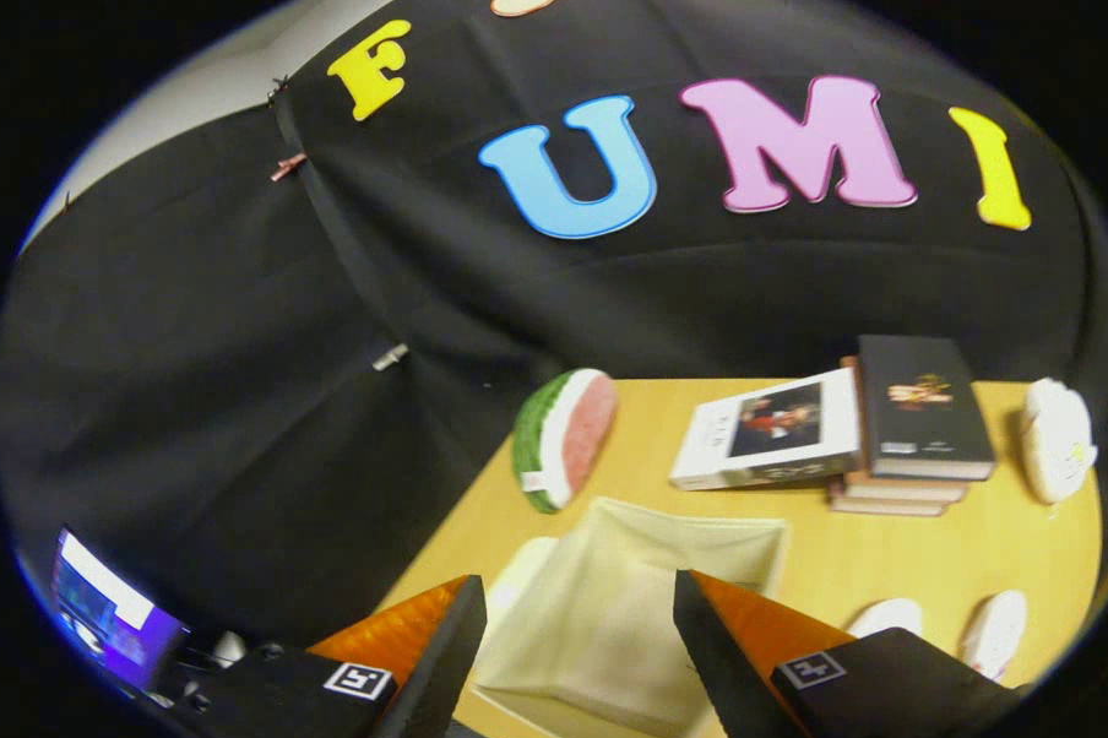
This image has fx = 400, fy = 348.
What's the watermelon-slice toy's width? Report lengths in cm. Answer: Around 13.8 cm, I'd say.
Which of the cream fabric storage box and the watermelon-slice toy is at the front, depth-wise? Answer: The cream fabric storage box is closer.
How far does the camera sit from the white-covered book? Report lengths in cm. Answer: Depth: 48.9 cm.
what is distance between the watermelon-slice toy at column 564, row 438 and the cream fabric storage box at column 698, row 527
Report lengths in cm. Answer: Best guess: 29.7 cm.
